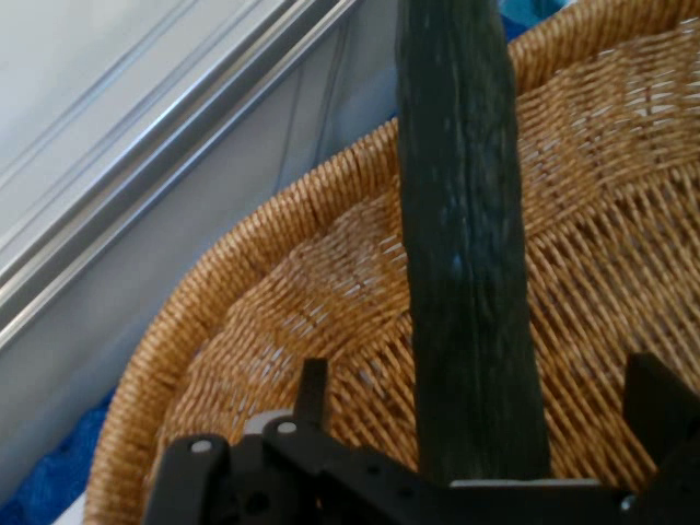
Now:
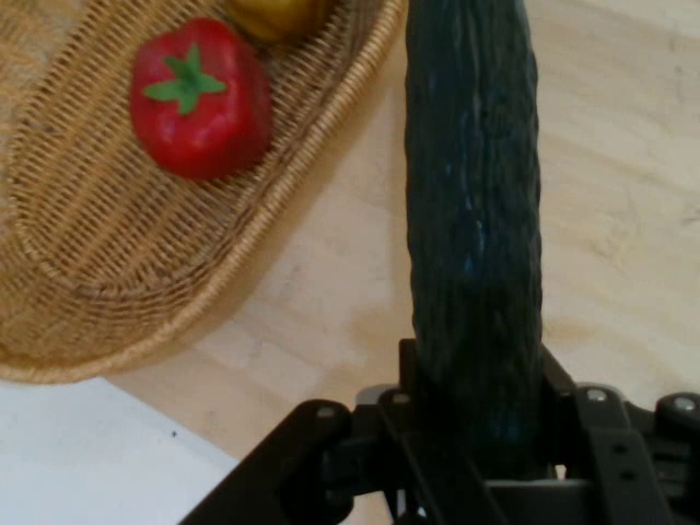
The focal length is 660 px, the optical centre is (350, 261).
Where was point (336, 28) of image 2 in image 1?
out of view
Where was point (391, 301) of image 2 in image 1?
out of view
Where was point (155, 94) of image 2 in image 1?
out of view
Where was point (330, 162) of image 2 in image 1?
out of view
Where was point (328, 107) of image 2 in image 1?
out of view
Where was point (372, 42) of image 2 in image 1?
out of view
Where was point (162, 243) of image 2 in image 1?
out of view
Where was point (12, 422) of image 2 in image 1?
out of view
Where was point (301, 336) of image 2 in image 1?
out of view
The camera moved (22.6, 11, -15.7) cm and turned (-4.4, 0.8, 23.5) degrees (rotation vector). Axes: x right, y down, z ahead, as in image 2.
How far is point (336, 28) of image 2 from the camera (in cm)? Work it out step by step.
Match in image 1: out of view, so can't triangulate
Estimated depth: about 37.2 cm
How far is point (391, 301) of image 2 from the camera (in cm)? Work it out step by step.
Match in image 1: out of view, so can't triangulate
Estimated depth: about 37.2 cm
